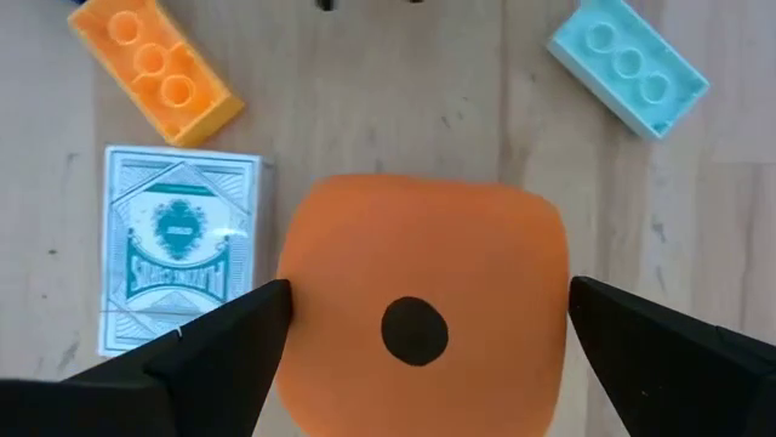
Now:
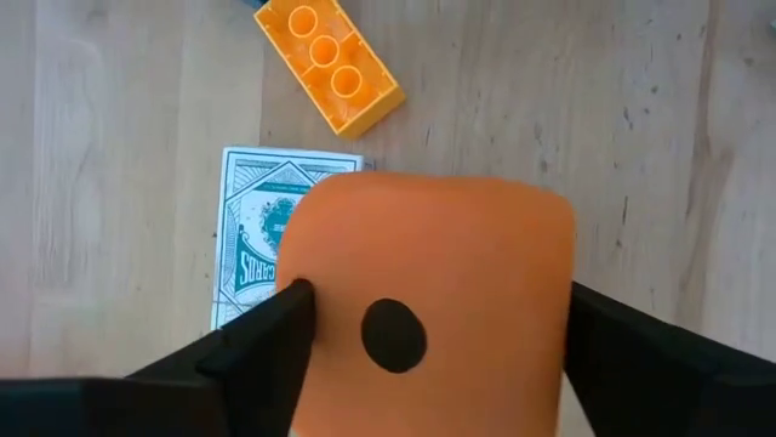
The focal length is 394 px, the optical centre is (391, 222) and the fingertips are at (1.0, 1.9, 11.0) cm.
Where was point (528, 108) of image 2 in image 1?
[362, 115]
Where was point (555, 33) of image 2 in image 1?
[380, 51]
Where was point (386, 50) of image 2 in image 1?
[218, 61]
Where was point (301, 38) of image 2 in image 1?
[125, 45]
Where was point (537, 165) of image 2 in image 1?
[375, 164]
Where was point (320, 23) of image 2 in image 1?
[145, 31]
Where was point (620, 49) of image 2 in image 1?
[436, 64]
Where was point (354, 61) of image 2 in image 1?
[185, 70]
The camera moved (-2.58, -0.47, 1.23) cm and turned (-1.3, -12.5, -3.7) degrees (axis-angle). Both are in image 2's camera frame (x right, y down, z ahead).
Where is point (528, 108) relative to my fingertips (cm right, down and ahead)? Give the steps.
In image 1: (362, 115)
Lens distortion: small
Without the rotation = (362, 115) rotated by (1.3, 12.5, 3.7) degrees = (456, 105)
Shift in x = 456 - 528 = -72 px
Pixels from centre = 456 - 391 = 65 px
Depth = (focal length * move right - pixels from centre * move ahead) / shift = (394 * (-2.58) - 65 * 1.23) / (-72) = (-1016.52 - 79.95) / (-72) = -1096.47 / (-72) = 15.2 cm
Right of the camera = (x - centre x) * depth / focal length = (528 - 391) * 15.2 / 394 = 5.3 cm
Down from the camera = (y - centre y) * depth / focal length = (108 - 222) * 15.2 / 394 = -4.4 cm
Offset = (right, down, depth) - fingertips = (5.3, -4.4, 15.2) - (1.0, 1.9, 11.0) = (4.3, -6.3, 4.2) cm
If I closed now, would that point be between the fingertips? no
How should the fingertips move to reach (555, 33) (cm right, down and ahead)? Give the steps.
In image 1: (380, 51)
Lens distortion: small
Without the rotation = (380, 51) rotated by (1.3, 12.5, 3.7) degrees = (479, 39)
Shift in x = 479 - 555 = -76 px
Pixels from centre = 479 - 391 = 88 px
Depth = (focal length * move right - pixels from centre * move ahead) / shift = (394 * (-2.58) - 88 * 1.23) / (-76) = (-1016.52 - 108.24) / (-76) = -1124.76 / (-76) = 14.8 cm
Right of the camera = (x - centre x) * depth / focal length = (555 - 391) * 14.8 / 394 = 6.2 cm
Down from the camera = (y - centre y) * depth / focal length = (33 - 222) * 14.8 / 394 = -7.1 cm
Offset = (right, down, depth) - fingertips = (6.2, -7.1, 14.8) - (1.0, 1.9, 11.0) = (5.2, -9.0, 3.8) cm
If I closed now, would that point be between the fingertips? no
